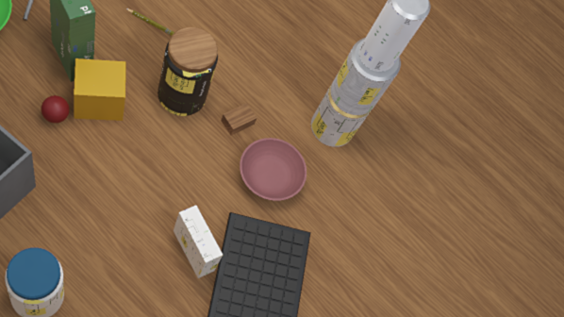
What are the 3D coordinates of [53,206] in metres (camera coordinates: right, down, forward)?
(-0.341, 0.071, 1.148)

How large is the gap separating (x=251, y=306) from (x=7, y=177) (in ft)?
1.282

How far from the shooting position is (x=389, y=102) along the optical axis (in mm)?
1370

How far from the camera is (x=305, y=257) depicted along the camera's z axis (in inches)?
47.01

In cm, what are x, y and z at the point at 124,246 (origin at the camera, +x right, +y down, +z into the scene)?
(-23.4, 13.1, 114.7)

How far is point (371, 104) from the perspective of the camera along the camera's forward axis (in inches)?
46.50

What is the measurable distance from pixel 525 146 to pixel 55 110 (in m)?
0.806

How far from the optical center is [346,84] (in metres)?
1.154

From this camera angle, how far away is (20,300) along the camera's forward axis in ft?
3.234

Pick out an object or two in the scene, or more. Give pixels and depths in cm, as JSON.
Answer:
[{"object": "can", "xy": [394, 27], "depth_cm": 102.3}]

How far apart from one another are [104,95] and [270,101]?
0.290 meters

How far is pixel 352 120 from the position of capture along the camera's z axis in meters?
1.218

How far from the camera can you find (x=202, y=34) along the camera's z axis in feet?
3.815

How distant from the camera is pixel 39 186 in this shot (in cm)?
115.5
